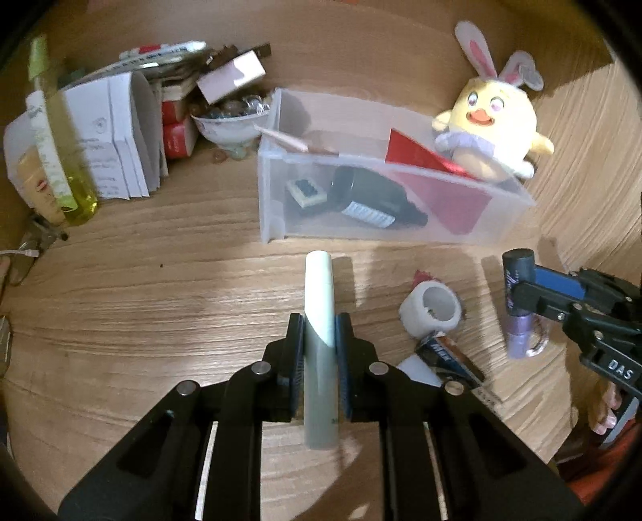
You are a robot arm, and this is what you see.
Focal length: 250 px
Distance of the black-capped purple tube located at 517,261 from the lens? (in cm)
12.4 cm
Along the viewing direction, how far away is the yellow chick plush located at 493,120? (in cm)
24.4 cm
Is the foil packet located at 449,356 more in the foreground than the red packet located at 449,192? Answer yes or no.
Yes
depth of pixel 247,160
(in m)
0.261 m
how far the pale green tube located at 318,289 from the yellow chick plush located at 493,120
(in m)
0.348 m
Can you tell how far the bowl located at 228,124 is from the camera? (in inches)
8.7 in
